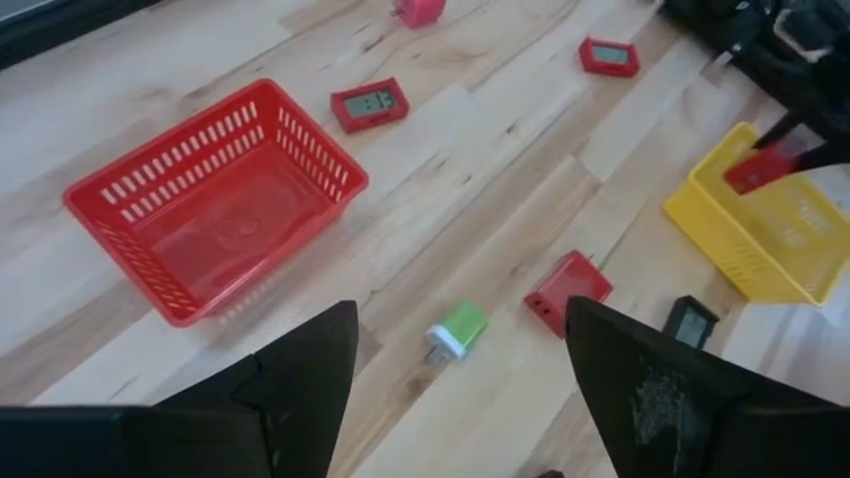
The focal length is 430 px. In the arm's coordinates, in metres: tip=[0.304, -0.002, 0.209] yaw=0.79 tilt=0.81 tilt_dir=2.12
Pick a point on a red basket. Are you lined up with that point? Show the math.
Red basket: at (210, 203)
Going straight down, the gripper lands at: (368, 396)
Offset right in the image ≈ -0.129 m
Offset up in the image ≈ 0.136 m
Image right, in the arm's axes = (cos(yaw), sin(yaw)) = (cos(0.79), sin(0.79)) = (0.704, 0.710)
Image up, in the arm's axes = (-sin(yaw), cos(yaw)) = (-0.710, 0.704)
Move = offset right * image right + offset up * image up = -0.129 * (0.704, 0.710) + 0.136 * (-0.710, 0.704) = (-0.187, 0.004) m
Target = tip + move = (0.304, -0.002) + (-0.187, 0.004) = (0.117, 0.002) m
Distance to move = sqrt((-0.187)^2 + 0.004^2) = 0.187 m
Lined up (within 0.02 m)? 0.187 >= 0.02, so no
